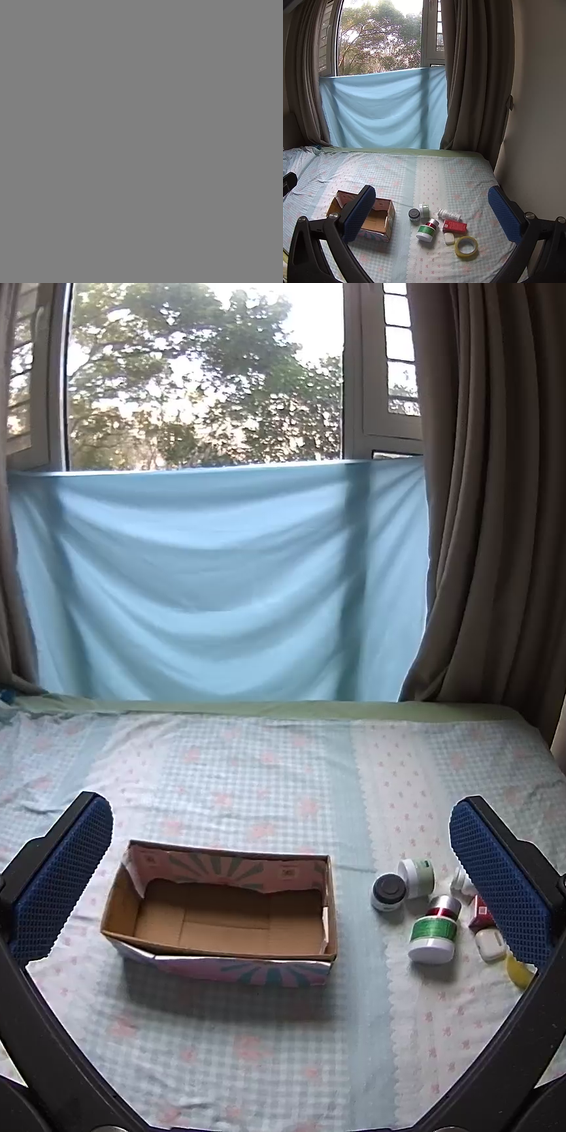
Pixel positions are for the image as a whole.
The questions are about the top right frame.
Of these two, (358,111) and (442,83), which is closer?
(442,83)

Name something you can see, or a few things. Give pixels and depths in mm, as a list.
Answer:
- dark round lidded jar (414,214): 539 mm
- red rectangular carton (455,226): 480 mm
- small white rounded case (449,238): 454 mm
- pale green-banded jar (424,210): 543 mm
- box (378,220): 539 mm

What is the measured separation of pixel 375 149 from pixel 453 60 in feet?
2.959

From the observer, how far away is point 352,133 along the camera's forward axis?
125.7cm

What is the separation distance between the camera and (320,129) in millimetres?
1087

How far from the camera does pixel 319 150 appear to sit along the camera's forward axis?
0.978 metres

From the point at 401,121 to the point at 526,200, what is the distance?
1.142m

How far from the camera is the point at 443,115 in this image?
3.698 ft

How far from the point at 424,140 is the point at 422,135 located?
64mm

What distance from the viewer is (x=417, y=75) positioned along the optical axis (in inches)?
38.65

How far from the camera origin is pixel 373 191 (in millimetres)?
109

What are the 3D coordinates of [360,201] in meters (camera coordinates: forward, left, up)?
(0.086, 0.049, -0.045)

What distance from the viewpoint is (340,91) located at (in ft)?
3.437

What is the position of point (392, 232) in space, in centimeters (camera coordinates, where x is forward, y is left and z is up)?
(48.9, 15.1, -40.8)

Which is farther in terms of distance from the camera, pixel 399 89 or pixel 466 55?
pixel 399 89

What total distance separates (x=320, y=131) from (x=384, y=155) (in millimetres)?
834

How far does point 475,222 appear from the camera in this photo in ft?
1.694

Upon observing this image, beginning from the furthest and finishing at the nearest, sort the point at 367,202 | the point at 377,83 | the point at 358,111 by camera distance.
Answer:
the point at 358,111 → the point at 377,83 → the point at 367,202
